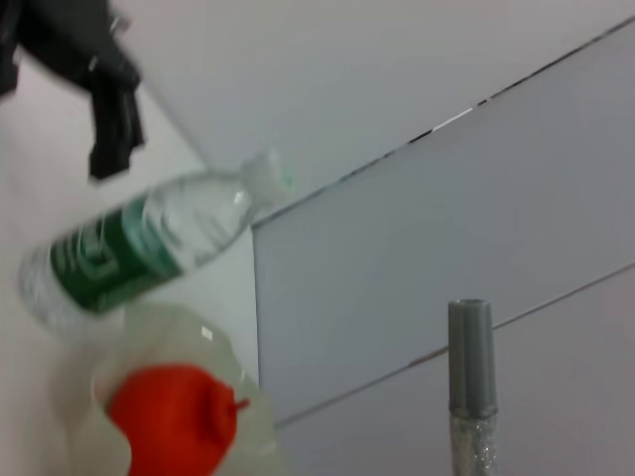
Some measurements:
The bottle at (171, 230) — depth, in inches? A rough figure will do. 14 inches
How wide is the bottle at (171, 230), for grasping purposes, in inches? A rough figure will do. 2 inches
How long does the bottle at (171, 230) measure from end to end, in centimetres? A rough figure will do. 18 centimetres
